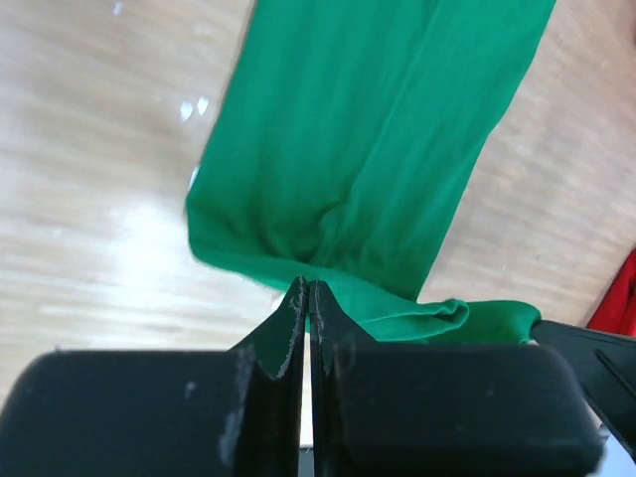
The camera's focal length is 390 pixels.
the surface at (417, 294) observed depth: 34.9 cm
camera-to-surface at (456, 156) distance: 31.8 cm
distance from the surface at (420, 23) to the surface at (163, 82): 17.5 cm
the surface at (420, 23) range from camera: 26.5 cm
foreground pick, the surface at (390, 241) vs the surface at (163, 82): The surface at (163, 82)
